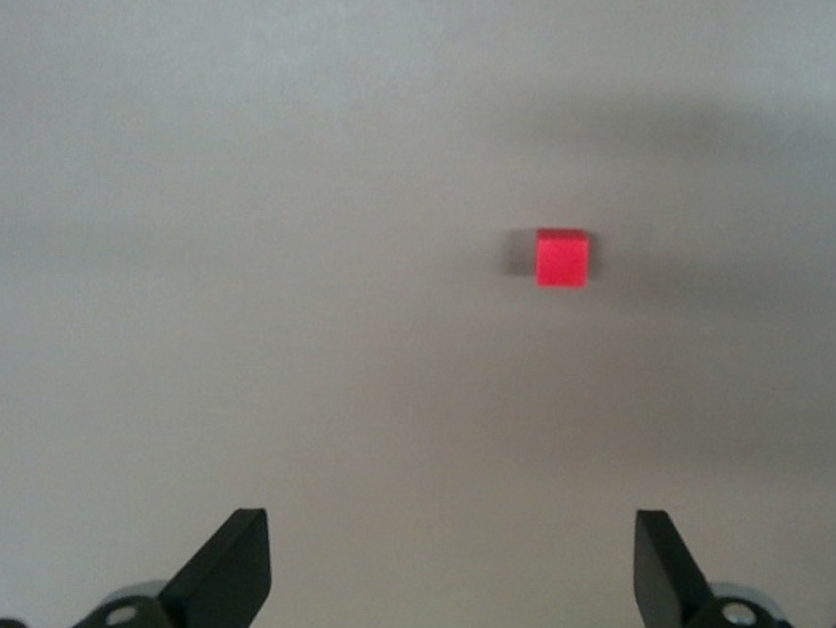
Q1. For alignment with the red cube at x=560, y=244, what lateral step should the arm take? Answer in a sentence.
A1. Compared with the fingertips, the red cube at x=560, y=244 sits off to the side by 2.3 inches to the right.

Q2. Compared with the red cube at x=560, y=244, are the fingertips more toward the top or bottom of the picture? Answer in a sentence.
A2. The fingertips are nearer the bottom of the picture than the red cube at x=560, y=244.

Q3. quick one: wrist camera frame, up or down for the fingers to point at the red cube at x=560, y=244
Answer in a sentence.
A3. To point right at the red cube at x=560, y=244, the image-frame shift for the gripper is up.

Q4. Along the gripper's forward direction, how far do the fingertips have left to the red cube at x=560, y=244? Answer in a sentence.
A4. Depth-wise, along the approach, the red cube at x=560, y=244 lies in front of the fingers by 11.1 inches.

